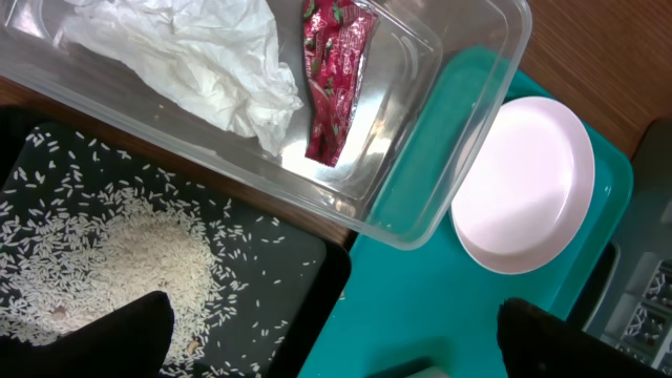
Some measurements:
what is distance of the white tissue seen at x=196, y=45 to the camera
In inches, please. Roughly is fine.
Answer: It's 9 in away.
If the gripper were to line up with the teal tray seen at x=416, y=313, would it shift left or right?
Answer: Confirmed: right.
How much should the hand move in the plane normal to the approach direction to point right at the red wrapper (inches)? Roughly is fine.
Answer: It needs 0 in to the right and 3 in up.
Relative to the gripper's current aim, how far over and up or down is the white tissue seen at x=196, y=45 (inches)? Roughly is fine.
Answer: Approximately 4 in to the left and 2 in up.
Does reaching the black tray seen at x=297, y=300 mean moving the hand left or right?
Answer: I'd say left.
Up-down offset from the TCP line to the teal tray seen at x=416, y=313, per the wrist camera (inches)? Roughly is fine.
Answer: About 8 in down.
Would a 4 in advance of the TCP along its approach vector fall short of the red wrapper? Answer yes or no.
Answer: yes
How far must the end effector move forward until its tips are level with the black tray seen at x=297, y=300 (inches)? Roughly is fine.
Answer: The black tray seen at x=297, y=300: 7 in.
